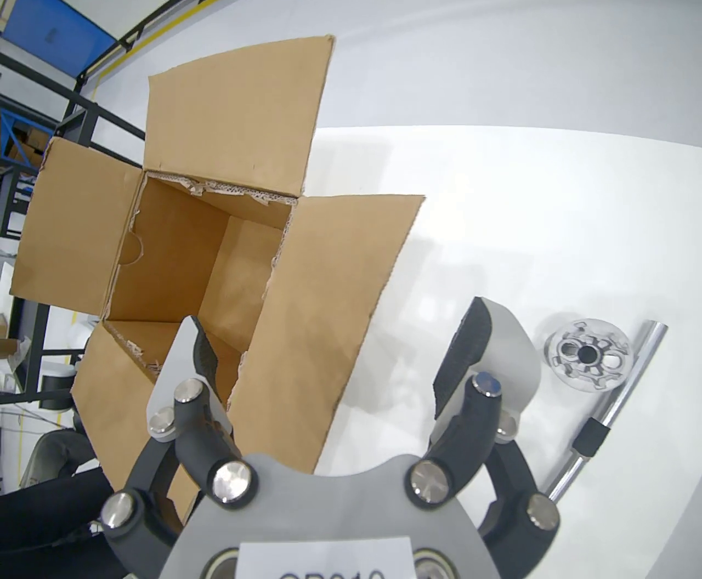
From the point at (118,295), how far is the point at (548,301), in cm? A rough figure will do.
59
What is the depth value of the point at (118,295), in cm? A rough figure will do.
42
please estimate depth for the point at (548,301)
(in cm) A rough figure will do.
26
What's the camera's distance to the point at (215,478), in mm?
55
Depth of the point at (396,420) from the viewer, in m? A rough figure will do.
0.32
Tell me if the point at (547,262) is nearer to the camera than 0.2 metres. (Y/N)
N
